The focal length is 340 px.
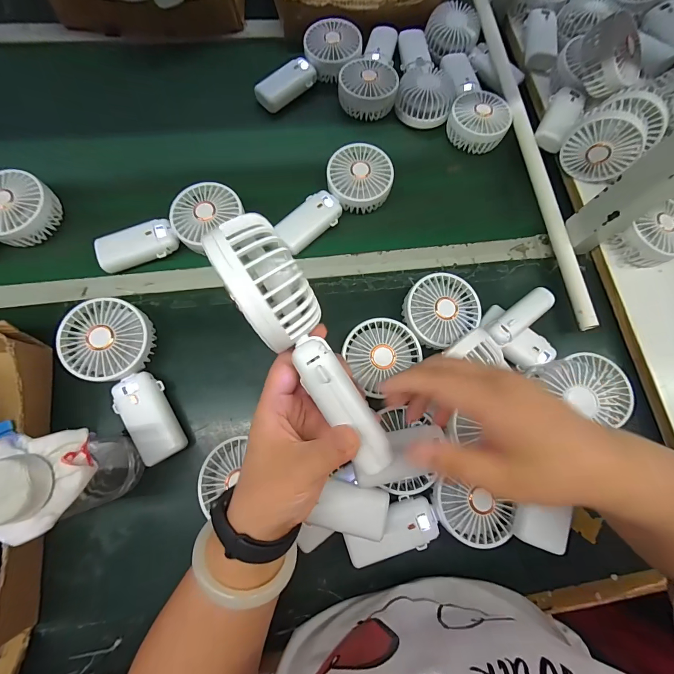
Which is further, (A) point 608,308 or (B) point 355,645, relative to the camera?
(A) point 608,308

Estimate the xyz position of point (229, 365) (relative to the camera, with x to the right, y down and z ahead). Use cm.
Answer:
(-13.4, 3.6, 42.2)

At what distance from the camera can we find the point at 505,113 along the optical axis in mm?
486

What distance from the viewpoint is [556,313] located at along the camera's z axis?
0.45 meters

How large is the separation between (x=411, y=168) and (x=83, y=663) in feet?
2.23

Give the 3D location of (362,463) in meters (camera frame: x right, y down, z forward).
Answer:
(0.016, 0.078, 0.207)

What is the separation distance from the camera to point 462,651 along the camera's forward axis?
209 millimetres

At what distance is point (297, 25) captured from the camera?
51.3 cm

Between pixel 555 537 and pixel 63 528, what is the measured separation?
1.568 feet

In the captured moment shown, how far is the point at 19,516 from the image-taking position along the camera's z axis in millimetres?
228

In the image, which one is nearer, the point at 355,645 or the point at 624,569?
the point at 355,645

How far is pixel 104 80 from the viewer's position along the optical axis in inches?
18.16

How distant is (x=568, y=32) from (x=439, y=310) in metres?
0.50

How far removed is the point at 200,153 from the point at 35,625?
1.911 ft

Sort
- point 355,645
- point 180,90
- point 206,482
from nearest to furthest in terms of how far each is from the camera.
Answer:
1. point 355,645
2. point 206,482
3. point 180,90

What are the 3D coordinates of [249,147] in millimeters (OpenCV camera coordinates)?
(-134, -291, 518)

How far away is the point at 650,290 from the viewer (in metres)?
0.46

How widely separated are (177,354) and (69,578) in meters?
0.24

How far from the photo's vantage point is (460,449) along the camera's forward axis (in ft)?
0.62

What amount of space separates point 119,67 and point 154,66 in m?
0.04

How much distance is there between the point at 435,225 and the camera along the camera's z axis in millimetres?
488

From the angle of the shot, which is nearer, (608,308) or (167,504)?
(167,504)

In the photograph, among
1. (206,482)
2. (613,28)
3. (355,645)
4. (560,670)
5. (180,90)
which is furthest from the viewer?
(180,90)
